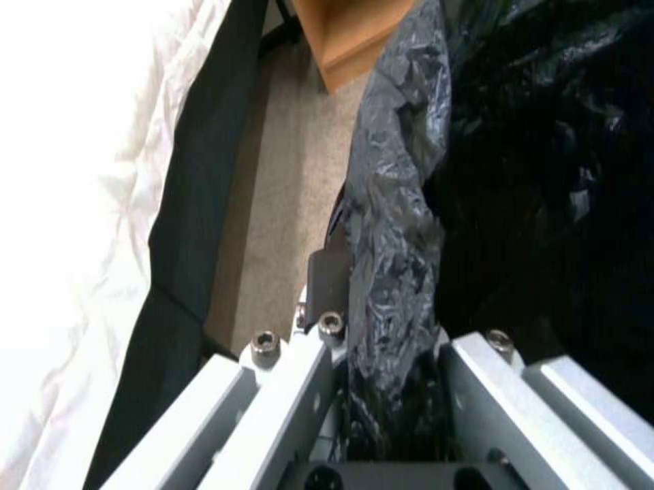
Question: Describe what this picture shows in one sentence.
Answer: A gripper with pale metal fingers is at a piece of shiny black plastic, with crinkled white material on the left and a wooden piece of furniture on the floor in the background.

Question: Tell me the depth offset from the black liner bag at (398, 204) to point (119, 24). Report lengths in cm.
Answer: 25.2 cm

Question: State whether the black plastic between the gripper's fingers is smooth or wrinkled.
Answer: Wrinkled

